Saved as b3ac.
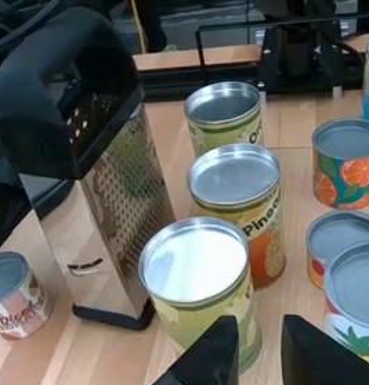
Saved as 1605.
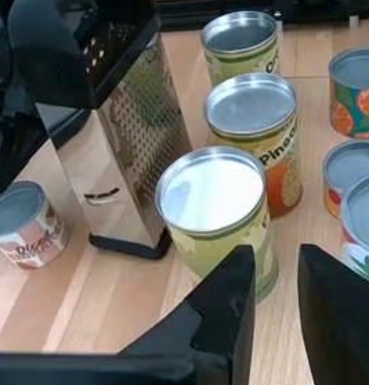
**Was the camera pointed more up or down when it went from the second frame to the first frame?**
up

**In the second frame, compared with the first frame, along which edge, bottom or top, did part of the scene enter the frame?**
bottom

